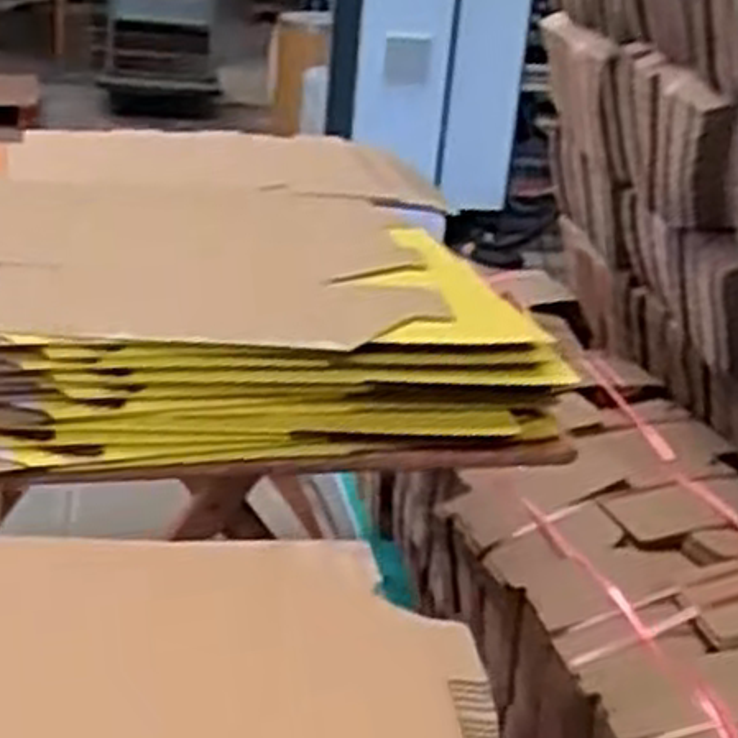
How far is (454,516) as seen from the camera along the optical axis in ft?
5.49

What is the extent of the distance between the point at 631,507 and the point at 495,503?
0.18m

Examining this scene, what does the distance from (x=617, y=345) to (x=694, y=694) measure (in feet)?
3.85

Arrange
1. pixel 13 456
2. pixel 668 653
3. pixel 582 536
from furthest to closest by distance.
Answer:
pixel 582 536, pixel 668 653, pixel 13 456

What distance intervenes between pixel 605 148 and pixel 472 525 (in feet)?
2.84

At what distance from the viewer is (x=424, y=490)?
6.964ft

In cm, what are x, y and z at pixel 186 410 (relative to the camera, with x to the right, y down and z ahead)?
(-16.0, 3.6, 105.9)

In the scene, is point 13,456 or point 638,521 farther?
point 638,521

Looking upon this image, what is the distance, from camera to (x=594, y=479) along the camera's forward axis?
1718 mm

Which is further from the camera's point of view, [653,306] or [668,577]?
[653,306]

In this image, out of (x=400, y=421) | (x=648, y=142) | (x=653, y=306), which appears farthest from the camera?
(x=653, y=306)

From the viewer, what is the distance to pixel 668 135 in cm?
178.4

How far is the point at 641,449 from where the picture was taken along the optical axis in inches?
72.22

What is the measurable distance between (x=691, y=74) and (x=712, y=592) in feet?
2.36

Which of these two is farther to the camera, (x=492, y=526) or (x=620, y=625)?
(x=492, y=526)

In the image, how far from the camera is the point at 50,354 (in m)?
1.01

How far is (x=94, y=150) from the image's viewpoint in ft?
7.08

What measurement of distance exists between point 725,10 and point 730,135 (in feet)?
0.53

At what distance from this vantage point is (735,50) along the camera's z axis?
156.6cm

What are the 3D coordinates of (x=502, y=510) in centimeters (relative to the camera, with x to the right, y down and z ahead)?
(18.1, 19.3, 166.2)

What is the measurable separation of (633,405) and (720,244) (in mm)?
398

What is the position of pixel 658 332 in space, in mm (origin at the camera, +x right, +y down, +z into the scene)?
(515, -65, 2172)

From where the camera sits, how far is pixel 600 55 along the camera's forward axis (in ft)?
6.84
